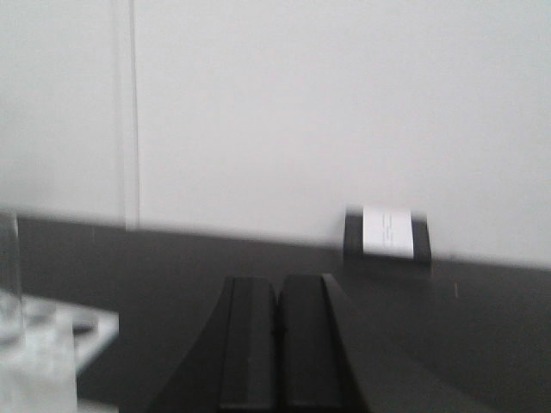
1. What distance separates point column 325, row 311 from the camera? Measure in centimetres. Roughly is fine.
10 centimetres or so.
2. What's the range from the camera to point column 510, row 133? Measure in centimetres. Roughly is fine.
The depth is 74 centimetres.
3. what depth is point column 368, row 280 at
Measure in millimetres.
Roughly 642 millimetres from the viewpoint.
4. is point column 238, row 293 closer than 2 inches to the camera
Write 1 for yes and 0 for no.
0
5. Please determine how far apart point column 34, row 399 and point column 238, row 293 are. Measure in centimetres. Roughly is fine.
That's roughly 29 centimetres.
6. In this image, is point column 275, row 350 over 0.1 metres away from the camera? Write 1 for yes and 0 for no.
0
